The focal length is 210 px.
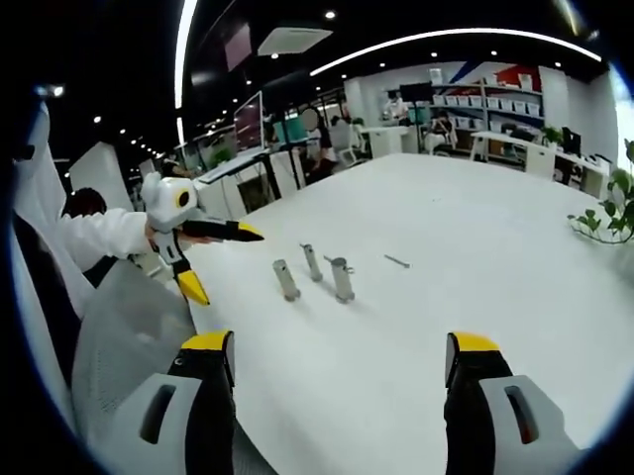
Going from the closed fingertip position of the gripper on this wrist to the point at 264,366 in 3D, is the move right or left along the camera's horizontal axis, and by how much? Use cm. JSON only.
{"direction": "left", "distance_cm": 8.3}

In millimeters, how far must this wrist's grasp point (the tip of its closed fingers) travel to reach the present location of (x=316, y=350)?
120

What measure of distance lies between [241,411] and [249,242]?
0.392 meters

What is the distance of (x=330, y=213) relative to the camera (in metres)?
0.544

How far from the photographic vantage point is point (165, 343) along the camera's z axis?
21.4 cm

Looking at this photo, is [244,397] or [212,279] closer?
[244,397]

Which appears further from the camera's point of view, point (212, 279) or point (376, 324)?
point (212, 279)

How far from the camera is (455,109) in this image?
11.966ft

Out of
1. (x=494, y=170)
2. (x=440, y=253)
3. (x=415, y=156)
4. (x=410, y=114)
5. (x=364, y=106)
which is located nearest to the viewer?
(x=440, y=253)

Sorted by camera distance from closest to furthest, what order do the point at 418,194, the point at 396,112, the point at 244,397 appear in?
the point at 244,397 → the point at 418,194 → the point at 396,112

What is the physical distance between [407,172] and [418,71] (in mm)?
5353

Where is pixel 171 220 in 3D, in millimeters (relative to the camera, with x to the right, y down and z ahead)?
(-212, -31, 224)

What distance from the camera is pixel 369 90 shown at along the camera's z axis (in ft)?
15.374

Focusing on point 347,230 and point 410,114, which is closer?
point 347,230

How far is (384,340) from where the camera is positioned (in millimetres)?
218

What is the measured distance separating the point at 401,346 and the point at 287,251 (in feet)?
0.948

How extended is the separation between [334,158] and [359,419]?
8.510 feet

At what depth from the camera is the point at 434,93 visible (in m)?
3.808

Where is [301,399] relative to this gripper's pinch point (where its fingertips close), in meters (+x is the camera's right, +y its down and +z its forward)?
(-0.034, 0.100, 0.047)

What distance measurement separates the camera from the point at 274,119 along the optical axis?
5.870ft

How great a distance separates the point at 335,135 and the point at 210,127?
313.0 cm

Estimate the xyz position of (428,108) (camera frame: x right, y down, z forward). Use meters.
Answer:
(2.485, -3.414, 4.129)

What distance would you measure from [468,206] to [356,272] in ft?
1.151

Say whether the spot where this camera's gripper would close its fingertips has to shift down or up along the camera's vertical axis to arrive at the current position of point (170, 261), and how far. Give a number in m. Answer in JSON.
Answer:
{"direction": "up", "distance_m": 0.039}

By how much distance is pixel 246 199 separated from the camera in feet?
6.846

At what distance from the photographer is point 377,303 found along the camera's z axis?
268 mm

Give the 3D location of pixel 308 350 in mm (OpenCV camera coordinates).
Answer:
(-26, 128, 226)
